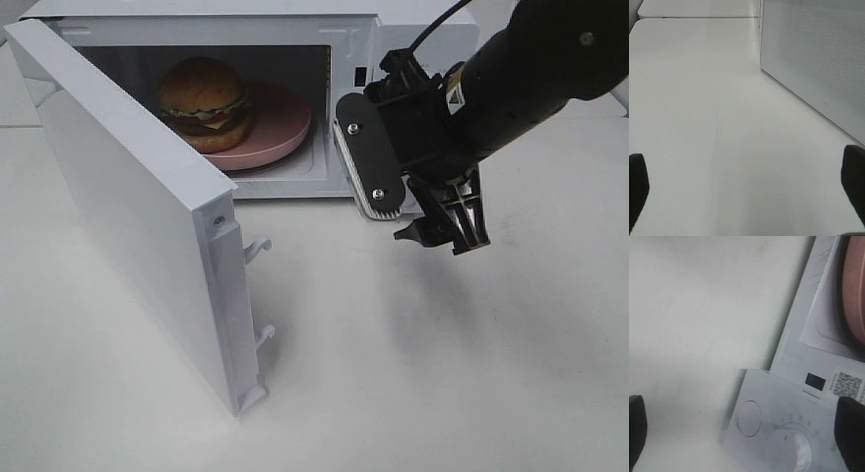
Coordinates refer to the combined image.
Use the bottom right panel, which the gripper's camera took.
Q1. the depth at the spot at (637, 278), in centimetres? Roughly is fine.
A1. approx. 22 cm

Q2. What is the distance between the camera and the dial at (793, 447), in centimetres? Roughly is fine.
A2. approx. 21 cm

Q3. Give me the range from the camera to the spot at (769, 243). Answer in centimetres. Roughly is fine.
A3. approx. 29 cm

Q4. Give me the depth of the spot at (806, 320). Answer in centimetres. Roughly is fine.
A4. approx. 25 cm

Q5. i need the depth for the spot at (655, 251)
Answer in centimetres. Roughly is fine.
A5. approx. 22 cm

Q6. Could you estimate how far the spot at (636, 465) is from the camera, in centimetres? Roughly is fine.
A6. approx. 26 cm

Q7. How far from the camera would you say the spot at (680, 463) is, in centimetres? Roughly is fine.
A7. approx. 29 cm

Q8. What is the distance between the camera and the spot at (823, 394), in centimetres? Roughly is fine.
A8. approx. 22 cm

